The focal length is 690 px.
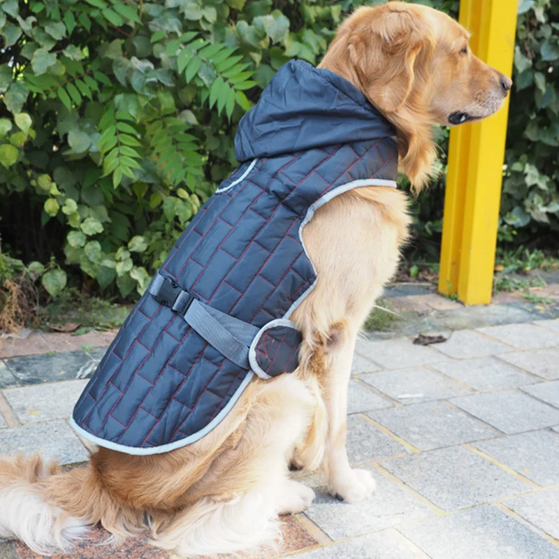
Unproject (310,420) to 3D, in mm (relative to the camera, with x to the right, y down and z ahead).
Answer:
(106, 479, 2352)

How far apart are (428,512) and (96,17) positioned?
3.08m

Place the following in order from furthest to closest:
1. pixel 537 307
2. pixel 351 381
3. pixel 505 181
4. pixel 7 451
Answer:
pixel 505 181 > pixel 537 307 > pixel 351 381 > pixel 7 451

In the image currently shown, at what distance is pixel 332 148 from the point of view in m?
2.23

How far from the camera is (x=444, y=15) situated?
2.52 metres

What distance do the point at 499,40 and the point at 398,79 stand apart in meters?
2.56

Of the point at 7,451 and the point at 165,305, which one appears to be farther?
the point at 7,451

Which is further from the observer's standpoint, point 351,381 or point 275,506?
point 351,381

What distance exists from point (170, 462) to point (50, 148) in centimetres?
290

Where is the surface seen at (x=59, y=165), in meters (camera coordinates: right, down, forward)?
(-1.39, -0.72, 4.37)

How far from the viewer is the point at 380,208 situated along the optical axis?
230cm

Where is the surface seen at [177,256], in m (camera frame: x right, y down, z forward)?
(-0.33, -0.08, 2.25)

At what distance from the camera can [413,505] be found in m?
2.48

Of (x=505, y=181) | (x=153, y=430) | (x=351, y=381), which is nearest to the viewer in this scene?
(x=153, y=430)

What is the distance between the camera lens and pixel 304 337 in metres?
2.30

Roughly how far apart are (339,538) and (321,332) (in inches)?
27.0

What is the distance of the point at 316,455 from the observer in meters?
2.45

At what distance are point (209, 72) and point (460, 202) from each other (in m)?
2.11

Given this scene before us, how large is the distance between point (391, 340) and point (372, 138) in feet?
6.91

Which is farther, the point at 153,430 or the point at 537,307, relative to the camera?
the point at 537,307

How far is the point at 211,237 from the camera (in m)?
2.18

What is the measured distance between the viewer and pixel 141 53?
4.04 m

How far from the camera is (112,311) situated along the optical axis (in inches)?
172
